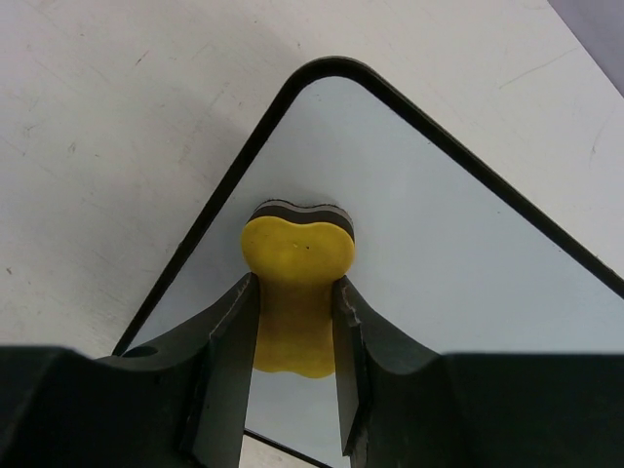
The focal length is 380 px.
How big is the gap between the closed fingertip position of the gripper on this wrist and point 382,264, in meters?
0.04

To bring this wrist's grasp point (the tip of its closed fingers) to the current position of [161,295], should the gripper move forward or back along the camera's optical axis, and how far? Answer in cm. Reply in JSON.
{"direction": "forward", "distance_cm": 3.5}

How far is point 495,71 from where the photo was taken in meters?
0.33

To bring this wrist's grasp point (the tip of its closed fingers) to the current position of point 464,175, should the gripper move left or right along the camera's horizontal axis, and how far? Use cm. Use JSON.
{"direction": "right", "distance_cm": 6.2}

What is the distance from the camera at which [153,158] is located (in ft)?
0.81

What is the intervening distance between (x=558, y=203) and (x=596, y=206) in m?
0.05

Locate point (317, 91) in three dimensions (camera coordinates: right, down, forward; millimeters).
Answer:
(2, -50, 127)

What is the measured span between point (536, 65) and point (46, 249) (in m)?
0.41

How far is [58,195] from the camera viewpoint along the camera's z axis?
0.23 meters

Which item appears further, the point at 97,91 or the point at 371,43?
the point at 371,43

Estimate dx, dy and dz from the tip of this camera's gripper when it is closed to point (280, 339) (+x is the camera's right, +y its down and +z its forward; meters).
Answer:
(-0.006, 0.023, 0.003)

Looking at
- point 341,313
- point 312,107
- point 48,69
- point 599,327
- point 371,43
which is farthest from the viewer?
point 371,43

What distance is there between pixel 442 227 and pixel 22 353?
0.14 metres

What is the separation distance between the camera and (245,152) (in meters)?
0.14

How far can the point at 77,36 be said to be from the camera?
0.23 meters

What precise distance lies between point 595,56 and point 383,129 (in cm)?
36.2

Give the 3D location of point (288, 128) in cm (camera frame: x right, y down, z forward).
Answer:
(-0.9, -3.9, 13.5)

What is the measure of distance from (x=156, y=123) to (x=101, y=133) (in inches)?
1.31

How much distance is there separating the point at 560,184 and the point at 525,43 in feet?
0.43

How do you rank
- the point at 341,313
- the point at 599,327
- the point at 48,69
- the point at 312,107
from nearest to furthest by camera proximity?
the point at 341,313
the point at 312,107
the point at 599,327
the point at 48,69

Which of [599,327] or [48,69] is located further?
[48,69]

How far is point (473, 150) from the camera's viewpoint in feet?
1.06

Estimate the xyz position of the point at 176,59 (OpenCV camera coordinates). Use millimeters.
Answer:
(-89, -118, 249)

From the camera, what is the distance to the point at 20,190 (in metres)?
0.22

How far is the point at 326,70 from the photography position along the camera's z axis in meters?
0.12

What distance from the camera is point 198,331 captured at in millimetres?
90

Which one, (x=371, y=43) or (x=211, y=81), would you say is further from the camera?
(x=371, y=43)
